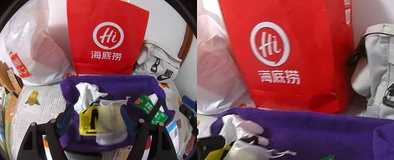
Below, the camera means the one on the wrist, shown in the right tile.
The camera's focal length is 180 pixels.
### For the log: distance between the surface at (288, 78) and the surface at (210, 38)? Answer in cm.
24 centimetres.

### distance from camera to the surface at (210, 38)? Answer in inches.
16 inches.

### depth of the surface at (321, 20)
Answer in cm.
26 centimetres.

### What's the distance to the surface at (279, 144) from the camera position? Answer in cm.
31 centimetres.

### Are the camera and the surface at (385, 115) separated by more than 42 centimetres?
No.

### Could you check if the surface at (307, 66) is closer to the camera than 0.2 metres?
No.

